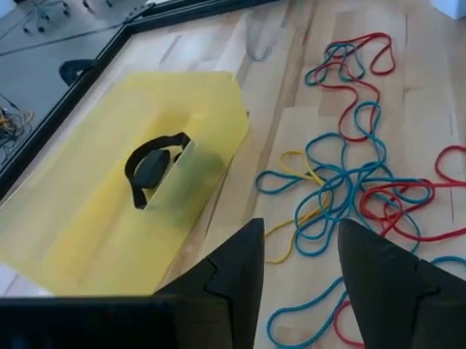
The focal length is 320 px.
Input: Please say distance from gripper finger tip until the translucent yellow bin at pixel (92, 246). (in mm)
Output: That's about 312 mm.
